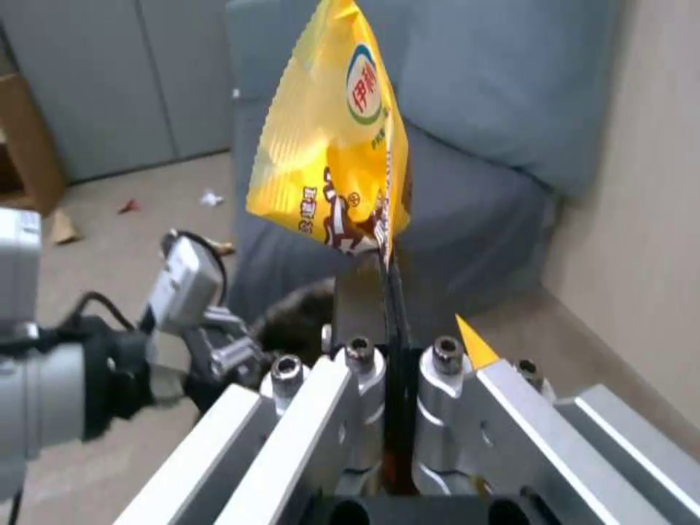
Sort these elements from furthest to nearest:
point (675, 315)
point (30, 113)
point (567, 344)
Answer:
point (30, 113) > point (567, 344) > point (675, 315)

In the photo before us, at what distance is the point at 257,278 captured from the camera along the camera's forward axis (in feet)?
2.306

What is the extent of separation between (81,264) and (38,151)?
654mm

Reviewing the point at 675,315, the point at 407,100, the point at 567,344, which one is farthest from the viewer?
the point at 407,100

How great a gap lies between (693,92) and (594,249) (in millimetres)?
322

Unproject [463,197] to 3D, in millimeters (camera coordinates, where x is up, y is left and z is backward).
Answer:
(115, -261, -807)

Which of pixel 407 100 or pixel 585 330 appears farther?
pixel 407 100

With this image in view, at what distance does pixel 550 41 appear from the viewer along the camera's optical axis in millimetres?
690

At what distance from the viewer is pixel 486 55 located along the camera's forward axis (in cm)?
80.1

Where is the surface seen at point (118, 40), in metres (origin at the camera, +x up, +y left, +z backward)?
(0.818, 1.121, -1.708)

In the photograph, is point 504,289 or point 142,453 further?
point 504,289

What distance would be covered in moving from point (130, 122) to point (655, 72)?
215.3 cm

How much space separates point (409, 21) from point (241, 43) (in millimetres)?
1030

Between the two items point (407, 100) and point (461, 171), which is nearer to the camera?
point (461, 171)

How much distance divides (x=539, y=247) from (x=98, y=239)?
1659 millimetres

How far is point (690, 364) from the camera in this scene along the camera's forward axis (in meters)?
0.692

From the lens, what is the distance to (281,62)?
70.28 inches

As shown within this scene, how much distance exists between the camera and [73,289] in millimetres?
1260

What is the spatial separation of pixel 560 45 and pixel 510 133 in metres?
0.163

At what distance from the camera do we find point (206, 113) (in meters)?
1.985

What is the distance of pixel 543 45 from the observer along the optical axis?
700mm

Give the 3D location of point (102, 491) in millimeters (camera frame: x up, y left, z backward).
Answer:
(-343, 495, -707)

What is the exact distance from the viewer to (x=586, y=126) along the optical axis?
738mm
